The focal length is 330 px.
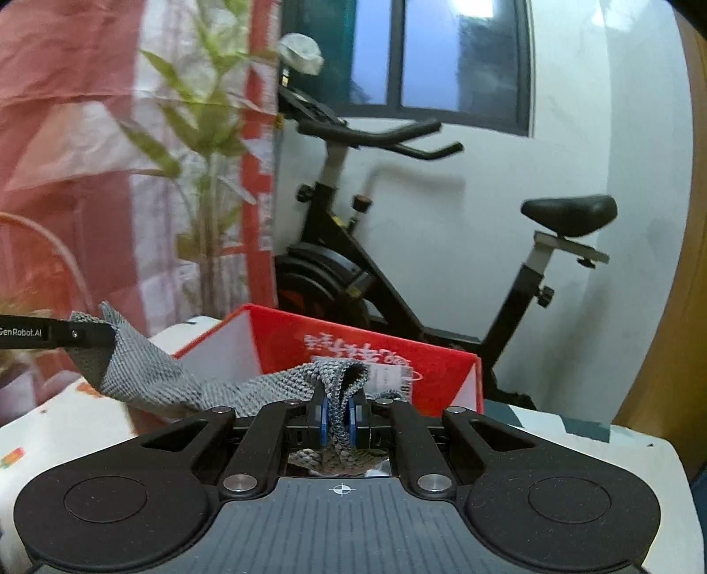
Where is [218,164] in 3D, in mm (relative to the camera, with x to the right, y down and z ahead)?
(-249, -301, 611)

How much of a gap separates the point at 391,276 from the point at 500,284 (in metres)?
0.389

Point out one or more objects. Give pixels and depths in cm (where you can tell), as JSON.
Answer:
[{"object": "open red strawberry-print cardboard box", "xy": [354, 349], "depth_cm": 40.2}, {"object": "grey knitted cloth", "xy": [146, 375]}]

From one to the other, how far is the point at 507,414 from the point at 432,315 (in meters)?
0.711

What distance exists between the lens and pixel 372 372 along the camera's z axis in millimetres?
402

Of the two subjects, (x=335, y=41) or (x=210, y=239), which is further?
(x=335, y=41)

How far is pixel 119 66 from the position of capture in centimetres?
32.8

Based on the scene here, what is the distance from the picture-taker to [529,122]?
0.828m

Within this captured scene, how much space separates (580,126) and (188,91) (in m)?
1.065

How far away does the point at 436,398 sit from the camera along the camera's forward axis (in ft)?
1.265

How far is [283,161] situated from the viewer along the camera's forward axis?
3.833ft

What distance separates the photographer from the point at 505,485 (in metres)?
0.050

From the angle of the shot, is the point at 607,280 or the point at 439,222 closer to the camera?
the point at 607,280

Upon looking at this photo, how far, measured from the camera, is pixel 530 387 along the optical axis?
1.059m

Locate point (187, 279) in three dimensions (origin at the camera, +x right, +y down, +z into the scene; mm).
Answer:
(-308, -60, 627)

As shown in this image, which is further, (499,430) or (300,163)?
(300,163)

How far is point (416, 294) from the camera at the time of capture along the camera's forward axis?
1145mm
